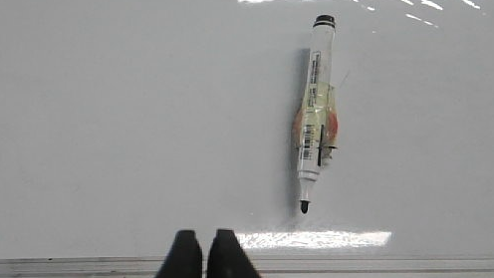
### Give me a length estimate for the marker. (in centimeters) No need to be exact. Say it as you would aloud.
fourteen centimetres

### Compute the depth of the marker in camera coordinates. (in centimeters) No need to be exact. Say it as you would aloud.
thirty-three centimetres

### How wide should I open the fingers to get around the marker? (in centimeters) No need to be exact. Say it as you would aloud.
two centimetres

